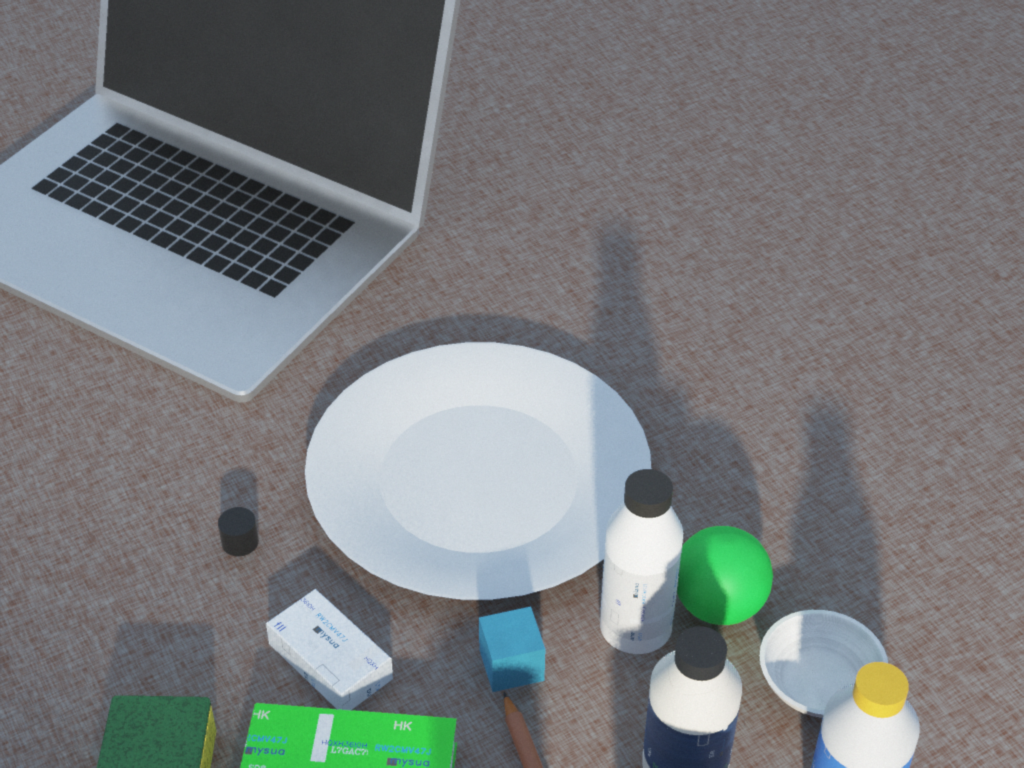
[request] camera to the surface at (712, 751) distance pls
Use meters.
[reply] 1.03
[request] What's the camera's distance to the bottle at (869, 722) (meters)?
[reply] 0.98
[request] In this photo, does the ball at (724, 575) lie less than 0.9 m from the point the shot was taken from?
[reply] no
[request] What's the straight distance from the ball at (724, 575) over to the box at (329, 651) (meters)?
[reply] 0.26
